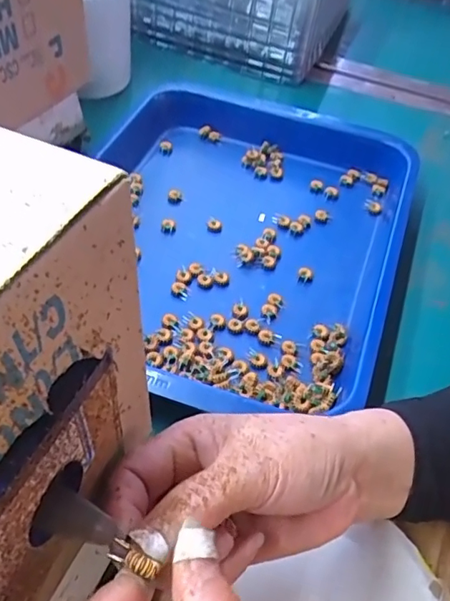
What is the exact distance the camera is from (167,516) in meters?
0.192

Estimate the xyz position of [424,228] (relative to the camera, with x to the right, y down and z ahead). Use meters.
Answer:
(0.202, -0.070, 0.555)

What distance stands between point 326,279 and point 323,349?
0.085 meters

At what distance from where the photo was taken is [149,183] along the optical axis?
1.819ft

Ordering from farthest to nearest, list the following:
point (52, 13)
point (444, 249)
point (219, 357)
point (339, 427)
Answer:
point (444, 249) > point (52, 13) > point (219, 357) > point (339, 427)

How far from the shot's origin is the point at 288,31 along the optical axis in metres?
0.675

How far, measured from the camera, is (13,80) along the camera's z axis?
455mm

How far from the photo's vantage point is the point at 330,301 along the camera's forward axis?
458 millimetres

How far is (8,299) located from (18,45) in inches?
14.85

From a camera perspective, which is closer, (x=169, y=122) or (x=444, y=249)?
(x=444, y=249)

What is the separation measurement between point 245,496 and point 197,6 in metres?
0.662

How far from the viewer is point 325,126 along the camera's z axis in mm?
591

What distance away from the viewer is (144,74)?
0.712m

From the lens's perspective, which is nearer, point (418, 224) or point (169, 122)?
point (418, 224)

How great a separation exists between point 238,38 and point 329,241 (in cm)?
32.9

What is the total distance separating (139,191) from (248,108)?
0.536ft

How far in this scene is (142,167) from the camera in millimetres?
570

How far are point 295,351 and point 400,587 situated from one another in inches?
7.38

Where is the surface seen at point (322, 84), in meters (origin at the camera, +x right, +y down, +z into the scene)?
(0.124, -0.268, 0.729)

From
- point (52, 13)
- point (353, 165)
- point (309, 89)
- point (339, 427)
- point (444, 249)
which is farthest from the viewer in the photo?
point (309, 89)

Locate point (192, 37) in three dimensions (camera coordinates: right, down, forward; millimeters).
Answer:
(-41, -322, 730)

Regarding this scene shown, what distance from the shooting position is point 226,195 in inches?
21.83

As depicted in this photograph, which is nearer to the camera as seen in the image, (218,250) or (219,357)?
(219,357)
